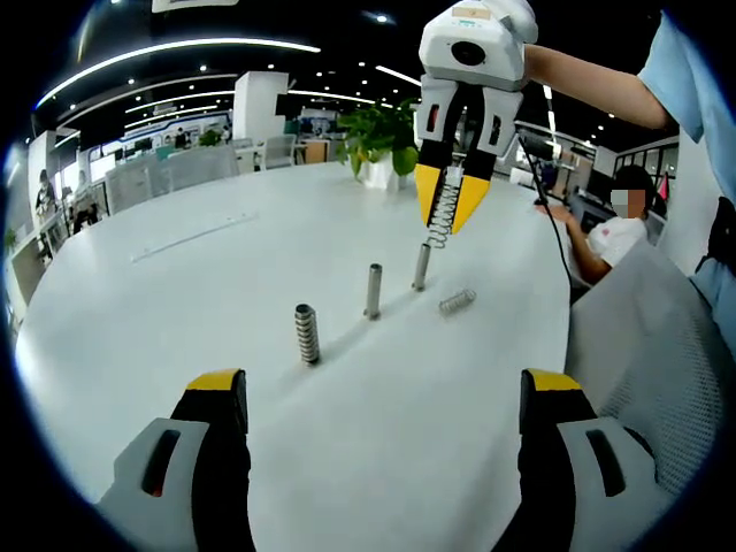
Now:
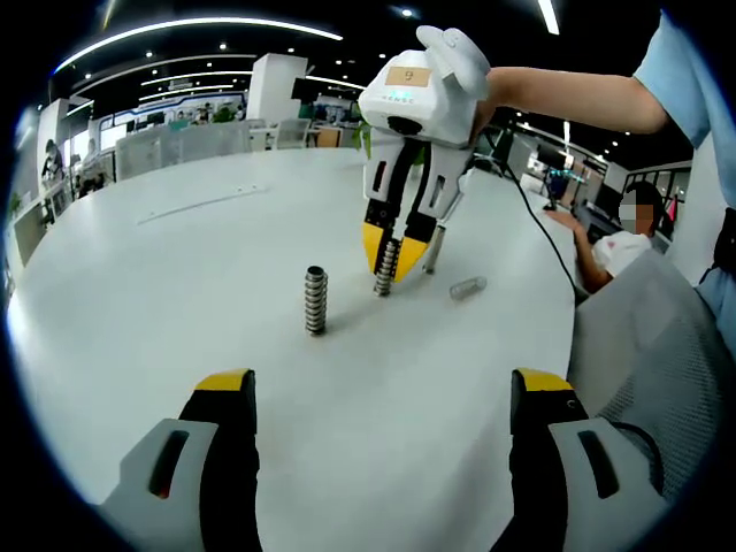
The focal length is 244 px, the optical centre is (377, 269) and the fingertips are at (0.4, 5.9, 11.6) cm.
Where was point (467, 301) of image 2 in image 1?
[459, 314]
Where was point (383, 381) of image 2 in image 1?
[379, 403]
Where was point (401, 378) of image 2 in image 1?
[396, 399]
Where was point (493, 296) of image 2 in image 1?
[486, 306]
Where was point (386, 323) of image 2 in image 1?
[380, 346]
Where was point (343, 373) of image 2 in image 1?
[339, 399]
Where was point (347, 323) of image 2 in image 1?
[342, 350]
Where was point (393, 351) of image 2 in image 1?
[388, 373]
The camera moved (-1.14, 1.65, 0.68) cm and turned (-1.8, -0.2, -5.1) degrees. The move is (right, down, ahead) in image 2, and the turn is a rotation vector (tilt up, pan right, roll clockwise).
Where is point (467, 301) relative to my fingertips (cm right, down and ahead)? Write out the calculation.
Match in image 1: (459, 314)
Lens distortion: too large to triangulate
Depth ≈ 25.4 cm
Right of the camera ≈ 9.9 cm
Down from the camera ≈ 3.5 cm
Offset = (right, down, depth) - fingertips = (9.9, 3.5, 25.4) - (0.4, 5.9, 11.6) = (9.5, -2.4, 13.8) cm
If I closed now, would that point be between the fingertips? no
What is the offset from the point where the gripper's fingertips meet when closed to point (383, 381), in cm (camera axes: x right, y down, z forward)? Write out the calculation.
Match in image 1: (379, 403)
Lens distortion: too large to triangulate
Depth ≈ 15.9 cm
Right of the camera ≈ 0.4 cm
Down from the camera ≈ 7.9 cm
Offset = (right, down, depth) - fingertips = (0.4, 7.9, 15.9) - (0.4, 5.9, 11.6) = (0.0, 2.0, 4.3) cm
If I closed now, would that point be between the fingertips? no
